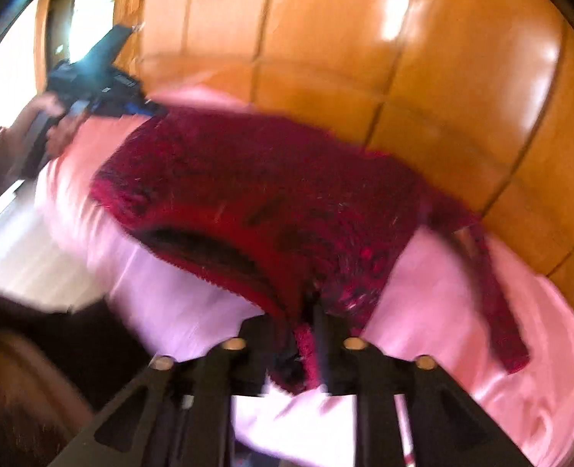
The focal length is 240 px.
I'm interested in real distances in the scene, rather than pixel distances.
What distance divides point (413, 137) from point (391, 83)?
0.15 meters

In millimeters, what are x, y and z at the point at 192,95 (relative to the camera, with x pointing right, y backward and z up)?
(-332, -680, 485)

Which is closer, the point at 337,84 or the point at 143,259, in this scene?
the point at 143,259

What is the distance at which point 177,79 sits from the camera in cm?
78.3

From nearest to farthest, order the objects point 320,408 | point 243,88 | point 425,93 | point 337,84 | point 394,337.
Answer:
1. point 320,408
2. point 394,337
3. point 425,93
4. point 337,84
5. point 243,88

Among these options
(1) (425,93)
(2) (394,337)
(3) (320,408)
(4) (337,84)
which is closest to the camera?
(3) (320,408)

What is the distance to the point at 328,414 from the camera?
171 millimetres

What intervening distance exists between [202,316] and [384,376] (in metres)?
0.20

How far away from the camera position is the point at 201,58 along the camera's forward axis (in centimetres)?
67.1

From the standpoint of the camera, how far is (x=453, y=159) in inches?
18.78

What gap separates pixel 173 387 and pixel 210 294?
18.0cm

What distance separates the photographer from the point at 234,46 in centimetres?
59.2

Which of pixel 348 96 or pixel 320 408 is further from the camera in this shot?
pixel 348 96

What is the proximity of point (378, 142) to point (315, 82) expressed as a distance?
24.5cm

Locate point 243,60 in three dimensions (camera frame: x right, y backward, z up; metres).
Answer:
(-0.144, -0.615, 0.569)

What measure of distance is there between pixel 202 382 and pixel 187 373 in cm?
1.4

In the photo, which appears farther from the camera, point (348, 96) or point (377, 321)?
point (348, 96)

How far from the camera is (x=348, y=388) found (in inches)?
2.57

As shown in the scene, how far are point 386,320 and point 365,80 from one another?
56.1cm

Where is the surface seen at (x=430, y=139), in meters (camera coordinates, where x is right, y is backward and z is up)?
(0.362, -0.487, 0.242)

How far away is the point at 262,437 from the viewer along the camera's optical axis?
0.16 meters

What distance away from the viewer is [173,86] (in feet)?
2.70

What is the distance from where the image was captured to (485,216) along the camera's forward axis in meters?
0.49
